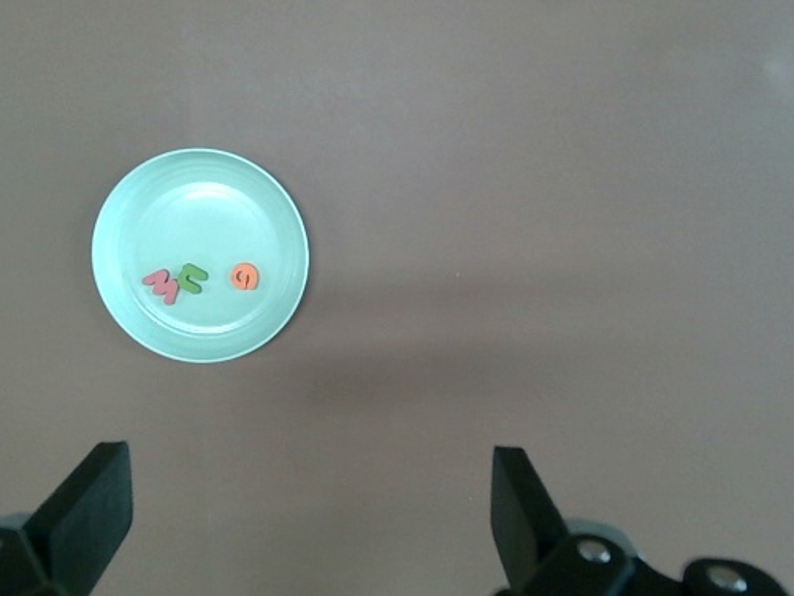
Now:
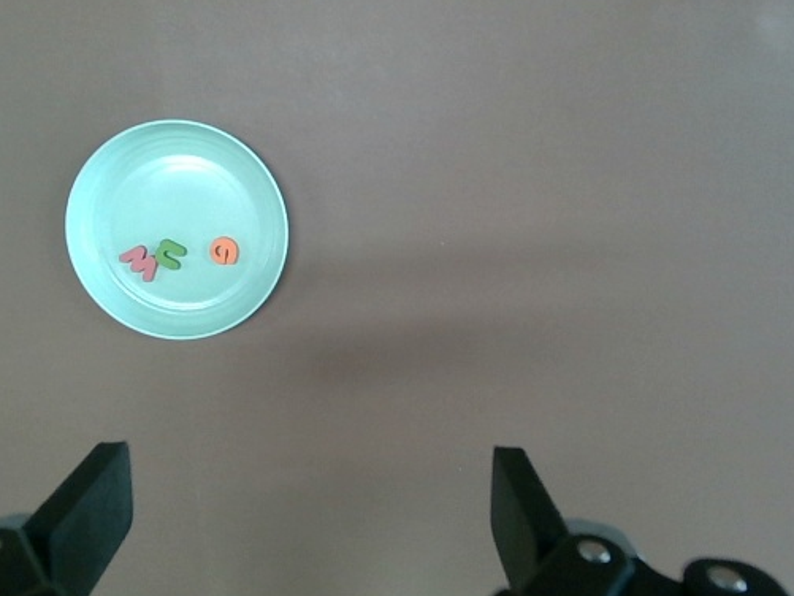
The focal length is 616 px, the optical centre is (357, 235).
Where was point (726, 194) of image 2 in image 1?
[735, 233]
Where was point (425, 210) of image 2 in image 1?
[442, 241]
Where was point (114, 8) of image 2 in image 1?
[147, 40]
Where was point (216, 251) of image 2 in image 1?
[237, 276]
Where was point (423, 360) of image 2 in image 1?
[437, 389]
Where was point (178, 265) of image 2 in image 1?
[199, 289]
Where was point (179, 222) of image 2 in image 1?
[202, 248]
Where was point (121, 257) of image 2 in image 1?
[144, 280]
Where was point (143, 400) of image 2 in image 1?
[159, 421]
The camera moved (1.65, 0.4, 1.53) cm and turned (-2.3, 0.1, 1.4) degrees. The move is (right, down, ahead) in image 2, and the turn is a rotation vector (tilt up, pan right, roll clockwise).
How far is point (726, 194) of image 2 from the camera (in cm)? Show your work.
Match in image 1: (735, 233)
Lens distortion: small
With the camera's turn undone = (735, 233) rotated by (2.3, -0.1, -1.4) degrees = (734, 199)
Parallax in x = 734 - 726 = 8 px, too small to triangulate
Depth ≈ 56.8 cm
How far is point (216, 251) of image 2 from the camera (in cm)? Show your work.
Match in image 1: (237, 276)
Lens distortion: small
With the camera's turn undone = (237, 276) rotated by (2.3, -0.1, -1.4) degrees = (237, 254)
Parallax in x = 237 - 216 = 21 px
Pixels from centre = 237 - 357 = -120 px
Depth = (focal length × move right - pixels from centre × move ahead) / parallax = (616 × 1.65 - (-120) × 1.53) / 21 = (1016.4 - (-183.6)) / 21 = 1200 / 21 = 57.1 cm
